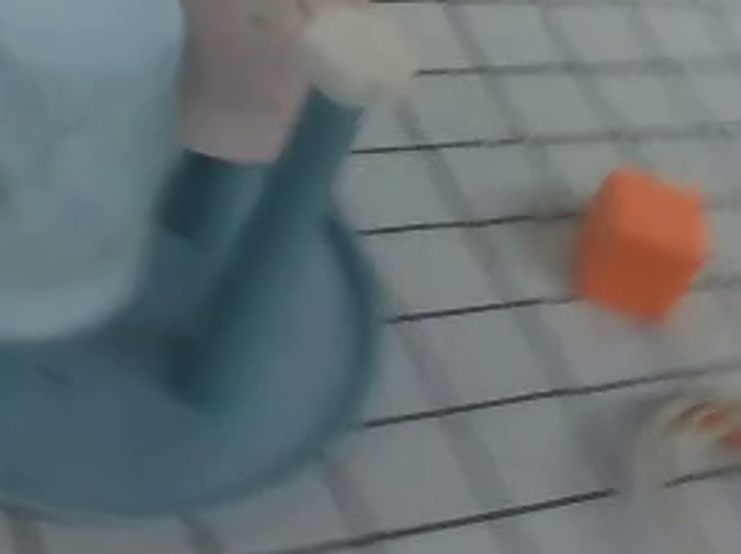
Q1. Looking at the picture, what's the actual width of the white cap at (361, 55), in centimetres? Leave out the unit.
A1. 2.8

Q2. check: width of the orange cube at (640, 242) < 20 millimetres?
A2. no

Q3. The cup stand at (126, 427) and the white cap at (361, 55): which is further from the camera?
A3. cup stand

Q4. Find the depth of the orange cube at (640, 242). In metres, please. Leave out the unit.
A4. 0.603

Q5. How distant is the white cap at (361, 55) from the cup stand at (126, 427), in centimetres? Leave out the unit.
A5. 15.8

